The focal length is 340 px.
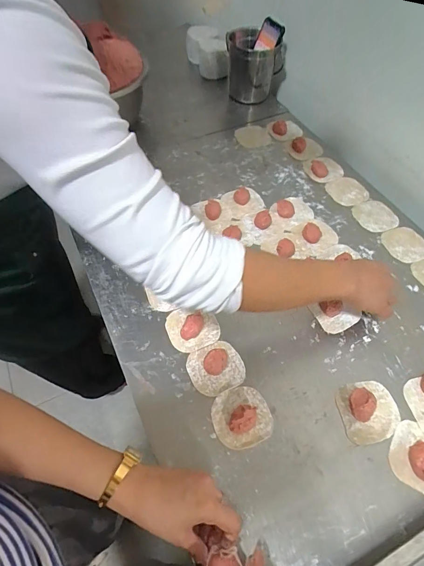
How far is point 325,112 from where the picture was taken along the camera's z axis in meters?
0.849

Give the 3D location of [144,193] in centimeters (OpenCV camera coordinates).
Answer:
(-6.0, -7.9, 29.6)

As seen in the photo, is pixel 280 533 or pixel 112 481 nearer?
pixel 112 481

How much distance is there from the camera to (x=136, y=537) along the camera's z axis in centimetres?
102.1

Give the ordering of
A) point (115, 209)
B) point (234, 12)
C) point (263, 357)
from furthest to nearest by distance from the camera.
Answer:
point (234, 12) → point (263, 357) → point (115, 209)

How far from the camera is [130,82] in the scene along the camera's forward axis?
0.680 m

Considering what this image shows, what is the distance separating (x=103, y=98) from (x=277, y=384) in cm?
40.5

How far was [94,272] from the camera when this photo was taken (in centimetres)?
58.4

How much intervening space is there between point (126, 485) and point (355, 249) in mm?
517

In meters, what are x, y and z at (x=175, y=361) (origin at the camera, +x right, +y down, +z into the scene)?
(-0.054, 0.116, 0.498)

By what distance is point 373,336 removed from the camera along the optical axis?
522 millimetres

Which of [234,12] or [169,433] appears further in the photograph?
[234,12]

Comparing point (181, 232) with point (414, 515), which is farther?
point (414, 515)

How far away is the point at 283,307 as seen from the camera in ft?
1.333

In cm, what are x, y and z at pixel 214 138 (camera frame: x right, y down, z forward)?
(0.6, -33.9, 78.5)

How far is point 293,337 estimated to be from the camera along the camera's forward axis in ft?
1.711

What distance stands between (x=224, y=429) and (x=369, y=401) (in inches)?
7.78

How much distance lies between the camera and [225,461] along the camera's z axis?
42.7 cm

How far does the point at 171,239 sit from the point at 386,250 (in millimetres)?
470

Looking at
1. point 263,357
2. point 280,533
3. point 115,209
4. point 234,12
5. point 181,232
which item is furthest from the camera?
point 234,12

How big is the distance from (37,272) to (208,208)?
0.330m

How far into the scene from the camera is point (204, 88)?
0.900 meters

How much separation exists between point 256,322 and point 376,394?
0.645ft
